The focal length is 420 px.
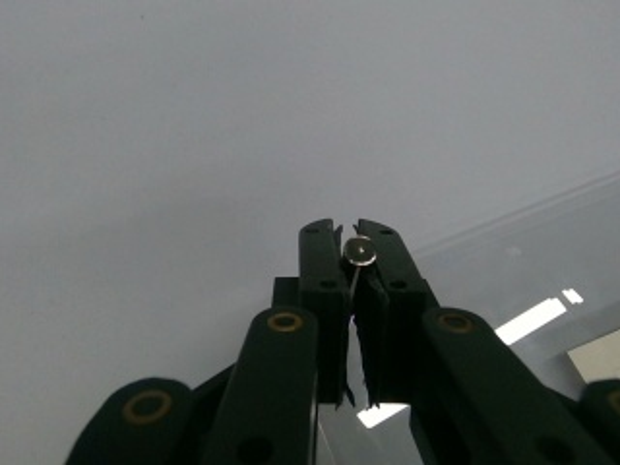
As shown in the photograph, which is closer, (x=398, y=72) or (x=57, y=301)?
(x=57, y=301)

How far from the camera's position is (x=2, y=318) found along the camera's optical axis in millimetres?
127

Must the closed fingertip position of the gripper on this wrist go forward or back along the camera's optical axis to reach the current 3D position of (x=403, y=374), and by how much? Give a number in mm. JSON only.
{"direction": "back", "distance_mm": 32}

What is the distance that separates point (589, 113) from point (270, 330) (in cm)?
17.8

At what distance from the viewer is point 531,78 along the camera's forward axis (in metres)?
0.181

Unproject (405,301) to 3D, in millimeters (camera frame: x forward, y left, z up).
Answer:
(79, -18, -13)

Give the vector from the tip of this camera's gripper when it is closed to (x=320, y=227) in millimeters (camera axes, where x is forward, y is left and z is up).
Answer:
(-5, 5, 9)

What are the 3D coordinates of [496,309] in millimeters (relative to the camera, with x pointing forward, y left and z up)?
(147, -65, -27)

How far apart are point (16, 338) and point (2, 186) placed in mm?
51

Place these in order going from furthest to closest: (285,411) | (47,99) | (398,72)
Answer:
(398,72) > (47,99) > (285,411)

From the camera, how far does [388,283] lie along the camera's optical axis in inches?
3.18

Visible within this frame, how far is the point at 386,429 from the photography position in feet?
0.380

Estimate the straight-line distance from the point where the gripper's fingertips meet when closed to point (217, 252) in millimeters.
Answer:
47

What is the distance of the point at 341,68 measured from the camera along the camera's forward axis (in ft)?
0.559

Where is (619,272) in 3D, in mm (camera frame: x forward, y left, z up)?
(157, -115, -15)

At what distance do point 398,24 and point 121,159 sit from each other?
0.127m

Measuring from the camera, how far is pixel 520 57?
18.4 cm

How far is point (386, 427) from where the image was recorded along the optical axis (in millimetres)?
116

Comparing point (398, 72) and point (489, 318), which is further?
point (398, 72)

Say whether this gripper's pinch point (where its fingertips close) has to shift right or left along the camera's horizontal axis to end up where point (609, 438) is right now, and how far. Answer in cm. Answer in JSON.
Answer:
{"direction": "right", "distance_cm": 3.1}

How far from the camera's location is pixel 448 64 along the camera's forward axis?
177 mm

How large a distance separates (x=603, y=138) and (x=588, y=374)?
9.7cm

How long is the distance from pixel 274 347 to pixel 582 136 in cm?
17.0

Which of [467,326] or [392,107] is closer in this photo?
[467,326]

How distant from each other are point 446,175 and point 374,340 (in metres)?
0.097

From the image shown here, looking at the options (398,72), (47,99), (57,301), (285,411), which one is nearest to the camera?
(285,411)

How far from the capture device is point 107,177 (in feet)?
0.474
